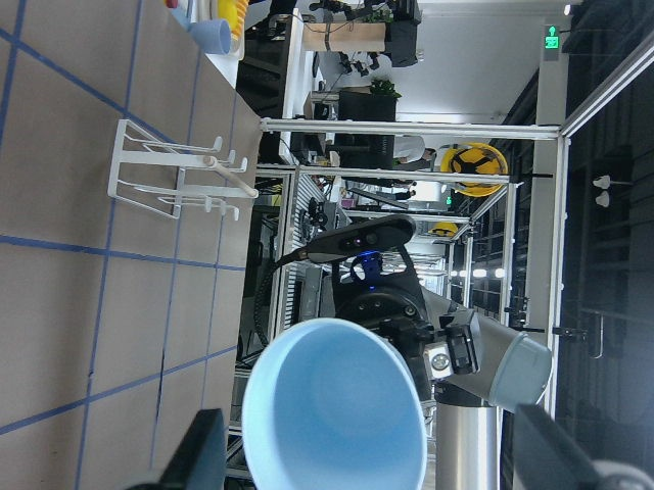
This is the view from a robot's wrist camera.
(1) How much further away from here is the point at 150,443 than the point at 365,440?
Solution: 74.9 centimetres
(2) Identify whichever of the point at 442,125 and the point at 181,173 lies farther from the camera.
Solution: the point at 442,125
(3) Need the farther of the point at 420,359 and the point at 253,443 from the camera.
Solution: the point at 420,359
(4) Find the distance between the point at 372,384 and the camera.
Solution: 22.6 centimetres
